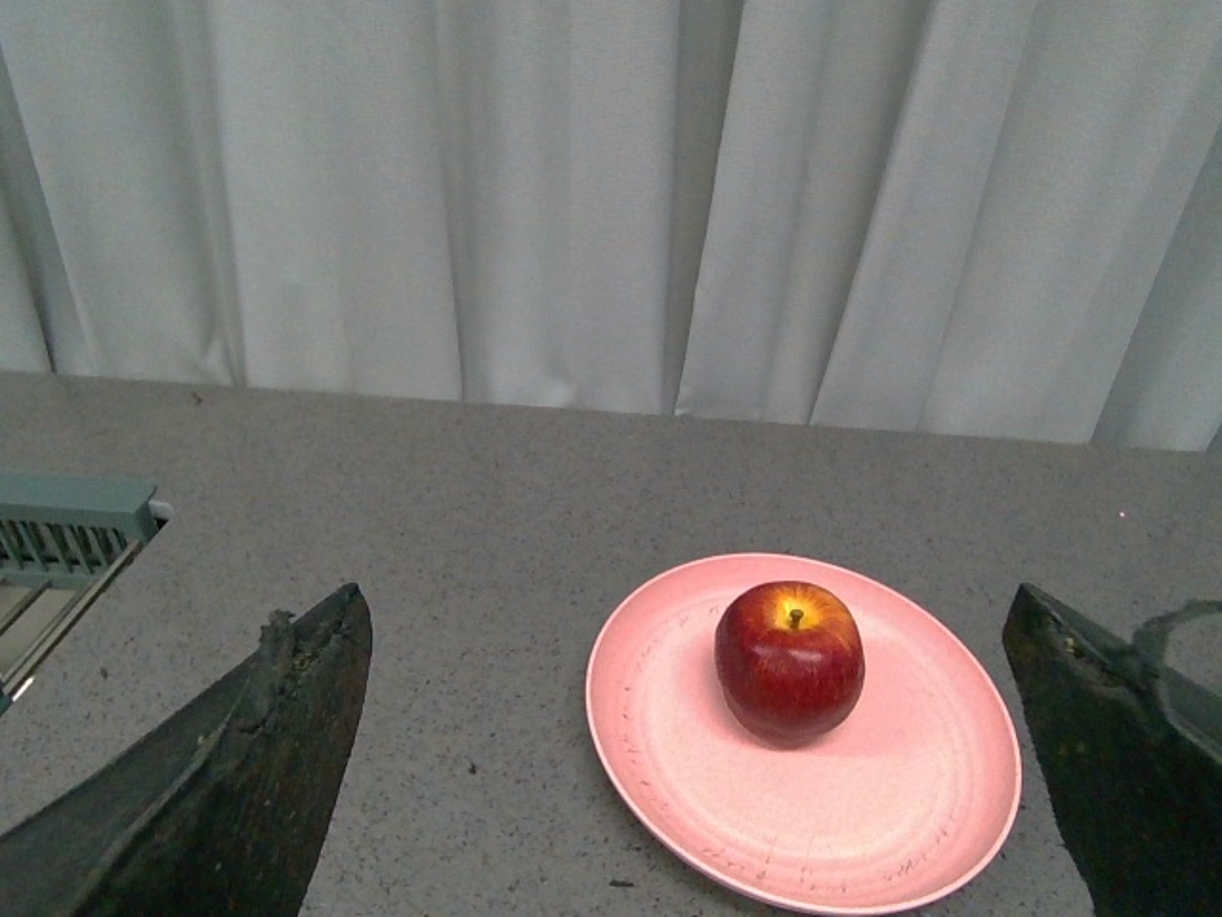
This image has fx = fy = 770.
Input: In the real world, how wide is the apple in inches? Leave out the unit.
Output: 2.9
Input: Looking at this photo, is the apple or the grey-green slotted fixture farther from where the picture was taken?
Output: grey-green slotted fixture
